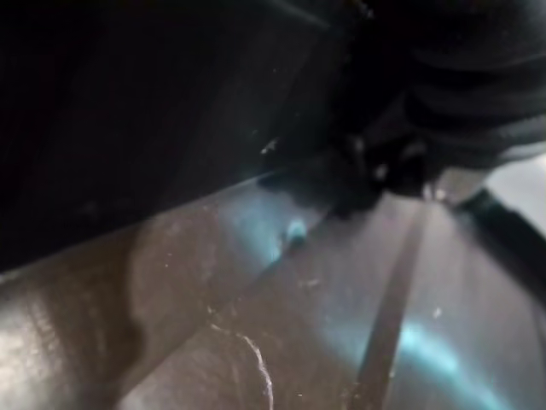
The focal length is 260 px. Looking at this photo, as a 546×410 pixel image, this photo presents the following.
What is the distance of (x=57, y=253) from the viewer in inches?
3.17

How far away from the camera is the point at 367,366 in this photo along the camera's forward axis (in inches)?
4.09

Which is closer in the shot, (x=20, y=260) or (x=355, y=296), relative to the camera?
(x=20, y=260)

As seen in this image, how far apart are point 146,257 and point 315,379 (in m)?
0.078

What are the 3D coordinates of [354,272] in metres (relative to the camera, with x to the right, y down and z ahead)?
(0.043, 0.035, 0.150)

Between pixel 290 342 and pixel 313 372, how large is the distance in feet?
0.045

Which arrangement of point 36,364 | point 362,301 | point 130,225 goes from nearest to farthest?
point 36,364, point 130,225, point 362,301

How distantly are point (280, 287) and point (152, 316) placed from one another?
0.189ft

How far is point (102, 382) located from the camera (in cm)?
7.6

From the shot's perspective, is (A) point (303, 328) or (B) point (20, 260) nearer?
(B) point (20, 260)

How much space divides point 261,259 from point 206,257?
0.102ft

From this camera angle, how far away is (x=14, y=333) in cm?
6.6

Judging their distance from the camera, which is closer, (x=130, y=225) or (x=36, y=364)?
(x=36, y=364)

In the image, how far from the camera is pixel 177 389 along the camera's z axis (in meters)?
0.084

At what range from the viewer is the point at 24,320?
2.63 inches

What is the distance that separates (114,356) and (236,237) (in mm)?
64

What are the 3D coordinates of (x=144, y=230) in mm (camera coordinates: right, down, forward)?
(-51, 7, 98)

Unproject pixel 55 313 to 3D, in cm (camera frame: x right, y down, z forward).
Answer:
(-6.2, 2.8, 7.1)

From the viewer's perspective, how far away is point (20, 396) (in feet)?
0.234

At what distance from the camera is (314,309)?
0.124 meters

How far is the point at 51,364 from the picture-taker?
0.232 ft

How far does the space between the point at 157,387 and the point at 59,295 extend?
0.041m

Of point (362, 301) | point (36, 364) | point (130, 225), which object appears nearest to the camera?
point (36, 364)
